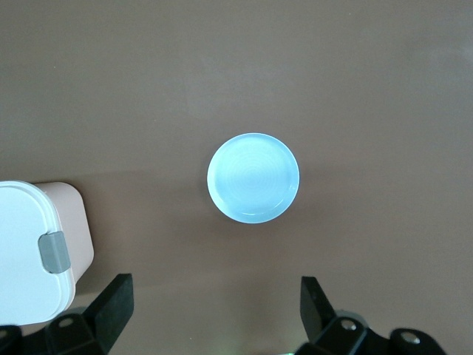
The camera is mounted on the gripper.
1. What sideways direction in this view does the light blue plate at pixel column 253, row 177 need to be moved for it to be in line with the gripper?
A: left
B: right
A
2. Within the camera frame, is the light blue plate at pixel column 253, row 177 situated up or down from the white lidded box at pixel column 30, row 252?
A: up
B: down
A
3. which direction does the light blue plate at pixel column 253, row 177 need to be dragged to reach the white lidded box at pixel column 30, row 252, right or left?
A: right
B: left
B
